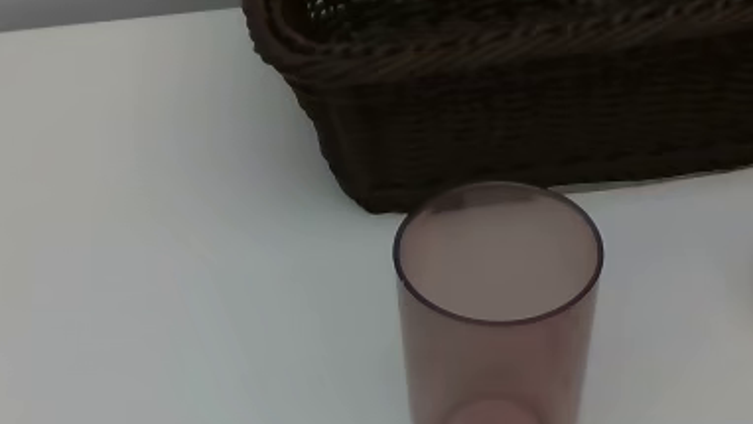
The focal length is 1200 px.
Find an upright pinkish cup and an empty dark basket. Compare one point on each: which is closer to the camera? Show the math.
Upright pinkish cup: pixel (499, 340), depth ≈ 38.1 cm
Empty dark basket: pixel (608, 93), depth ≈ 50.5 cm
Compare the depths: 38.1 < 50.5
Closer to the camera: upright pinkish cup
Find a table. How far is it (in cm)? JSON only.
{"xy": [77, 391], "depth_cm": 49.4}
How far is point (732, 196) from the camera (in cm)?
55.7
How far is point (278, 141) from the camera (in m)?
0.59
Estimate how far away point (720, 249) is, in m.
0.53
